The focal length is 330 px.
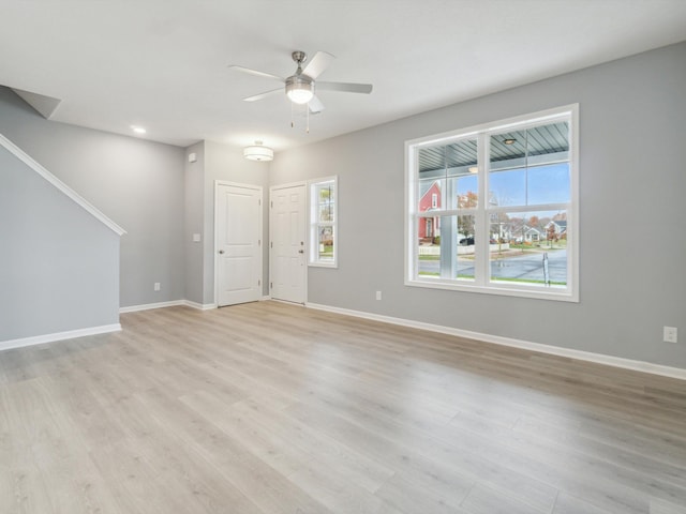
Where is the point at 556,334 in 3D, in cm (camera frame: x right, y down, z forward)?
(218, 79, 342)

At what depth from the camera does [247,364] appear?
3.16 meters

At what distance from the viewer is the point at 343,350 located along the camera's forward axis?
3561 mm

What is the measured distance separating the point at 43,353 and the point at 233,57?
11.5ft

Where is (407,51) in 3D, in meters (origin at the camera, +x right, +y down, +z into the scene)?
(0.57, -1.82, 2.96)

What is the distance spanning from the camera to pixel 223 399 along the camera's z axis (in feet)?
8.08

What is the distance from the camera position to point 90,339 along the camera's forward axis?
154 inches

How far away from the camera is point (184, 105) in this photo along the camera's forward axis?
4.16m

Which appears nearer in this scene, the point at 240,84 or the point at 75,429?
the point at 75,429

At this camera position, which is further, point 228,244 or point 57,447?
point 228,244

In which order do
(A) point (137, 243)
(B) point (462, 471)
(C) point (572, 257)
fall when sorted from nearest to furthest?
(B) point (462, 471), (C) point (572, 257), (A) point (137, 243)

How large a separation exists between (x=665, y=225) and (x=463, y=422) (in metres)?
2.52

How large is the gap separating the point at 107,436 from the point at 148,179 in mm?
4799

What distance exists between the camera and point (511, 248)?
3.85m

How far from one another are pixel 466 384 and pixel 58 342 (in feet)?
14.4

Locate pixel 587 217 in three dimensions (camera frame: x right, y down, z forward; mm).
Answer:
(2368, -378, 3238)

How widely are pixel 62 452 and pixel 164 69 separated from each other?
326 centimetres

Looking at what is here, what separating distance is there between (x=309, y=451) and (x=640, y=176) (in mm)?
3551

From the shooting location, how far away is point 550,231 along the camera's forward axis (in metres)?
3.60

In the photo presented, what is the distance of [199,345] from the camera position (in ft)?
12.3

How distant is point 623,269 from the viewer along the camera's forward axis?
3070 millimetres

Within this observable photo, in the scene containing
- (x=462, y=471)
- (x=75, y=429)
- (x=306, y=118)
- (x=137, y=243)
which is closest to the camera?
(x=462, y=471)

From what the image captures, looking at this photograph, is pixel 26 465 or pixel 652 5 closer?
pixel 26 465
